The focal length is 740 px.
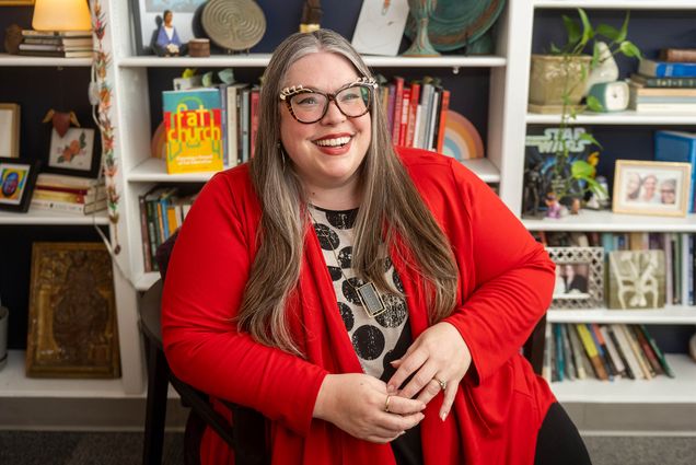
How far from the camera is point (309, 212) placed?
5.22ft

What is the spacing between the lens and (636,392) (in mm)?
2549

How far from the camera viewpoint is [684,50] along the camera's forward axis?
238cm

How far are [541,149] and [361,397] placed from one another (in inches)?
56.2

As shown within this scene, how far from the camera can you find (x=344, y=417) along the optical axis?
4.51ft

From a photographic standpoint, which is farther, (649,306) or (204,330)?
(649,306)

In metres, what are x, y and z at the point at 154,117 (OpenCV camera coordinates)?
(-0.68, -0.41, 2.63)

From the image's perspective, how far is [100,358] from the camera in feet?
8.68

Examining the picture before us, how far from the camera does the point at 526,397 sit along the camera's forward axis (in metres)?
1.59

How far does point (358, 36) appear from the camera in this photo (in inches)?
97.0

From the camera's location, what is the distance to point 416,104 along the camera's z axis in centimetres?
239

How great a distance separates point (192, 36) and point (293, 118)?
1122 mm

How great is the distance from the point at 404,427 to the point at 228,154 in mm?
1317

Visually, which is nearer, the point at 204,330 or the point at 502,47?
the point at 204,330

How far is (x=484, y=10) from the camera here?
238 centimetres

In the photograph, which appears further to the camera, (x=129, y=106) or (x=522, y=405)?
(x=129, y=106)

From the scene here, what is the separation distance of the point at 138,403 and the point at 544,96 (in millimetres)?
1712

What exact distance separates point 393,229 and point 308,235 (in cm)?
18

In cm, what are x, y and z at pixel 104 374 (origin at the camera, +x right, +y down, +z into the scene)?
(-86, 51, 264)

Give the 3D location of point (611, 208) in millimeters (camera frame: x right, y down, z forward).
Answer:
(915, -84, 2586)

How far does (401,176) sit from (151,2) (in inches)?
48.5
